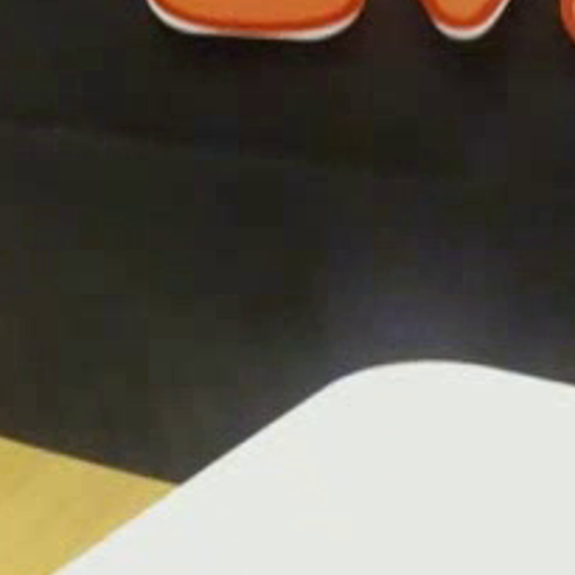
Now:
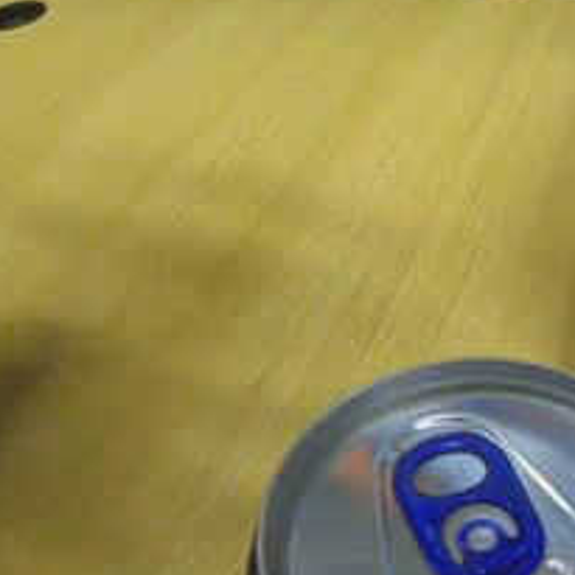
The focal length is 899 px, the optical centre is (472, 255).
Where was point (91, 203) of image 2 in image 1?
out of view
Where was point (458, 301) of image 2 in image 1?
out of view
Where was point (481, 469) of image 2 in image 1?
out of view
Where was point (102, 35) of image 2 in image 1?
out of view
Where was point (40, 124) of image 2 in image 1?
out of view
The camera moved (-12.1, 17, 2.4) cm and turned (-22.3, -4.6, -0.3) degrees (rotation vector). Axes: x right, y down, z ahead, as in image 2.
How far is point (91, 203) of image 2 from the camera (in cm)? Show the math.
In image 1: out of view, so can't triangulate
Depth ≈ 42.9 cm
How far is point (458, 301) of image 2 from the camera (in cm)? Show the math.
In image 1: out of view, so can't triangulate
Depth ≈ 38.3 cm
